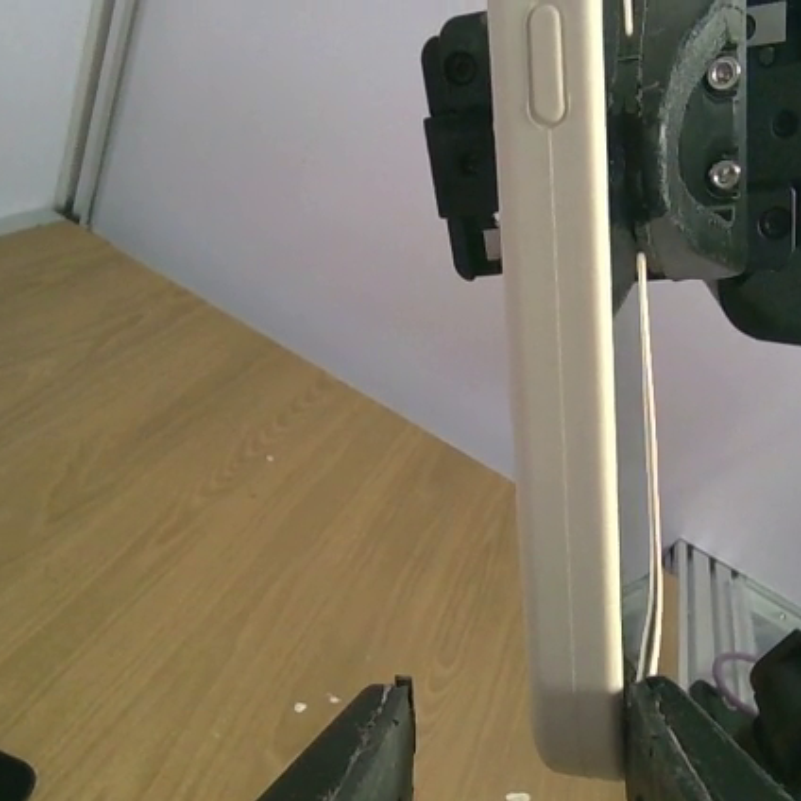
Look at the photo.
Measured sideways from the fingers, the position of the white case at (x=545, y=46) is 0.1 inches right.
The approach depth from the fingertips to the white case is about 0.7 inches.
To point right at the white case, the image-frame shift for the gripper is up.
